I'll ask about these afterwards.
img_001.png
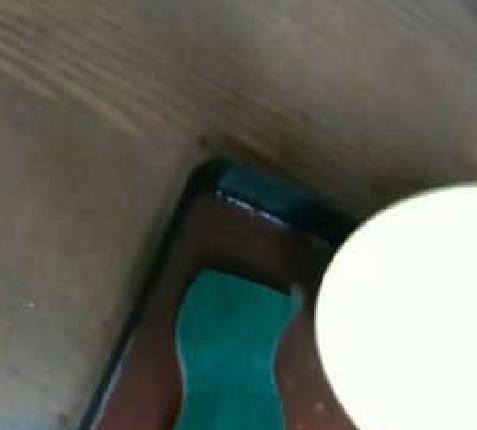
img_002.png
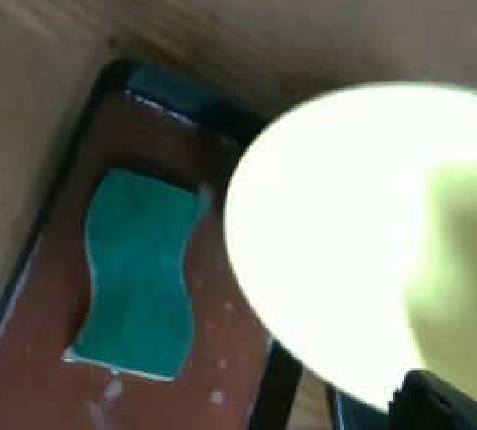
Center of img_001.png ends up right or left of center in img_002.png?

left

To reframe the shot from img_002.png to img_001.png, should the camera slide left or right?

left

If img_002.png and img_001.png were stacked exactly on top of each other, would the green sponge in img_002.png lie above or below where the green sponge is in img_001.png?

above

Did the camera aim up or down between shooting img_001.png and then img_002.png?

down

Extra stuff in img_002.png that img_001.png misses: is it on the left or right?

right

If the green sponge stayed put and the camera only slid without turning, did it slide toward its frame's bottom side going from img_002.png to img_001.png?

no

